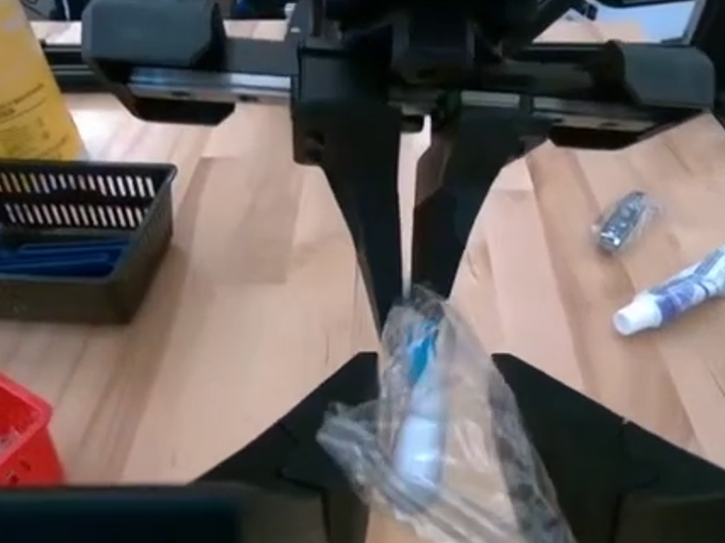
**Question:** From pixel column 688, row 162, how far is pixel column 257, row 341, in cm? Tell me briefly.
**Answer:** As the crow flies, pixel column 688, row 162 to pixel column 257, row 341 is 38.5 cm.

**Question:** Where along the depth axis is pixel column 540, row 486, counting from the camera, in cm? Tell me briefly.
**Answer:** The depth of pixel column 540, row 486 is 7.8 cm.

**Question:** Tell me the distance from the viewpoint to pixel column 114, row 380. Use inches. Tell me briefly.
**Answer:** Pixel column 114, row 380 appears at a camera distance of 12.4 in.

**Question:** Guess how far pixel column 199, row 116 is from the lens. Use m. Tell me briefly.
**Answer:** Looking through the camera, pixel column 199, row 116 is about 0.196 m away.

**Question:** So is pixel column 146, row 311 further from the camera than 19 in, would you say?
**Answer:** no

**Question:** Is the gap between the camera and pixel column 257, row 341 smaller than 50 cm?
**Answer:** yes

